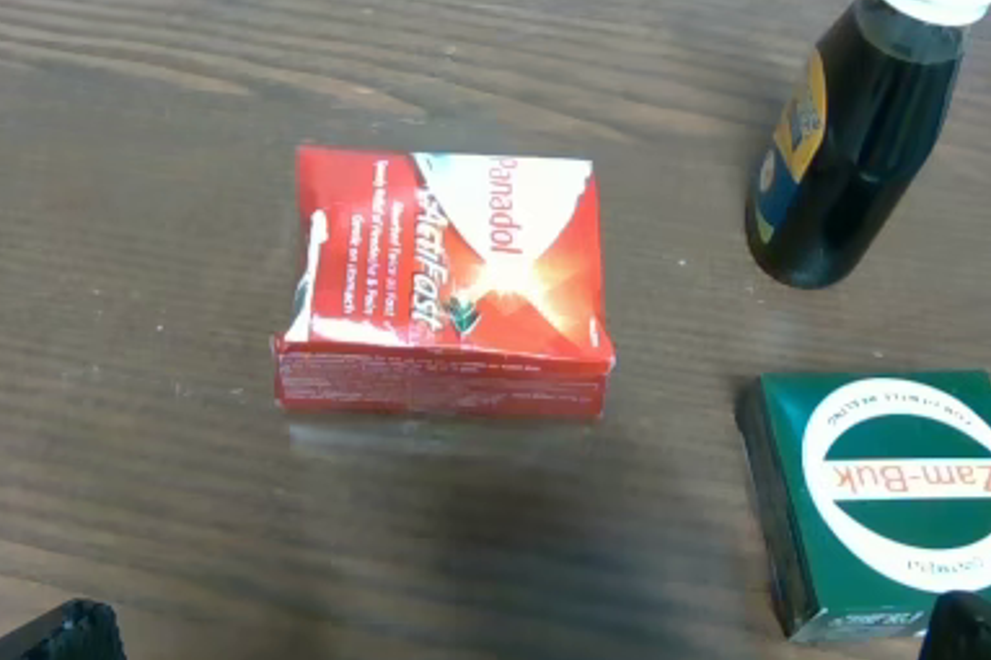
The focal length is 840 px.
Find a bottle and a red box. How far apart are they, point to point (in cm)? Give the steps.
Bottle: at (855, 133), depth ≈ 22.1 cm
Red box: at (448, 324), depth ≈ 20.9 cm
Offset in the image plane ≈ 11.8 cm
Depth offset = 22.1 − 20.9 = 1.2 cm
Straight-line distance = √(offset in the image plane² + depth offset²) = √(11.8² + 1.2²) = 11.9 cm
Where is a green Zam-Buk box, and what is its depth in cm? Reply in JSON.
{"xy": [901, 508], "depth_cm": 19.8}
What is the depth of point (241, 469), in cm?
21.6
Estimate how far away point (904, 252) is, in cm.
28.0
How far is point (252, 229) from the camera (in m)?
0.262
